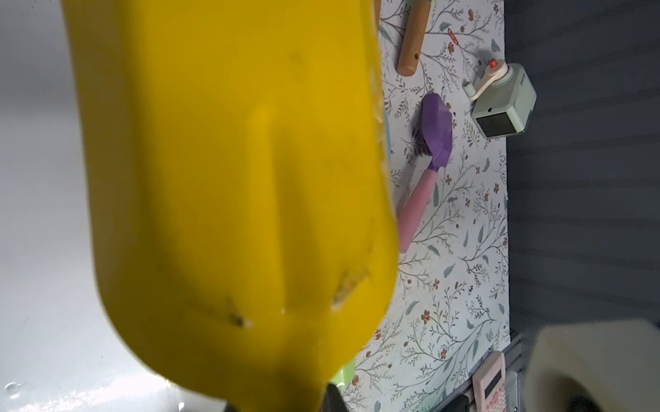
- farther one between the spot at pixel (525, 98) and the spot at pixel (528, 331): The spot at pixel (528, 331)
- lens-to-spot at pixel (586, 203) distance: 57.2 cm
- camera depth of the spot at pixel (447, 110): 45.7 cm
